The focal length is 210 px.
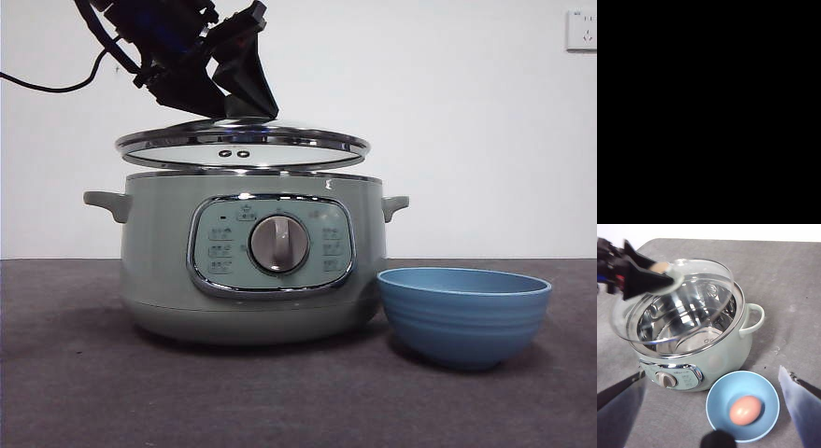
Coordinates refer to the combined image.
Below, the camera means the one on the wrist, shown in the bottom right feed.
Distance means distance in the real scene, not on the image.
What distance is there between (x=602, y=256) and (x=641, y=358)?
6.74 inches

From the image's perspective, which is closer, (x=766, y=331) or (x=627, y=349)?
(x=766, y=331)

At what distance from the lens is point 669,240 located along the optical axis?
1005 millimetres

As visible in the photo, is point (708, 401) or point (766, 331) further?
point (766, 331)

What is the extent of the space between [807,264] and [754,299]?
0.209m

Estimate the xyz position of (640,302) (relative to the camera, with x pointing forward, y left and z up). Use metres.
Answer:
(0.454, 0.144, 0.071)

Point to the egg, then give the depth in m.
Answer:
(745, 410), 0.353 m

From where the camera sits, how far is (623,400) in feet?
0.334

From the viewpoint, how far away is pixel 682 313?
500mm

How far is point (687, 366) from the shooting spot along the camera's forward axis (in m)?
0.350

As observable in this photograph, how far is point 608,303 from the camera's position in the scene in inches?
29.51

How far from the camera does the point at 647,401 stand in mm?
453

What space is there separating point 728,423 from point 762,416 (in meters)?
0.060

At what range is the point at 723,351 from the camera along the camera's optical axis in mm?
358

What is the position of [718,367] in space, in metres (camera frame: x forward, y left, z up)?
(0.373, -0.017, -0.055)

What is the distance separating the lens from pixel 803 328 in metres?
0.480

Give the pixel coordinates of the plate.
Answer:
(716,399)

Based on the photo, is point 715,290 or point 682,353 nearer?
point 682,353

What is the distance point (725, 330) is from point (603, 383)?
346mm
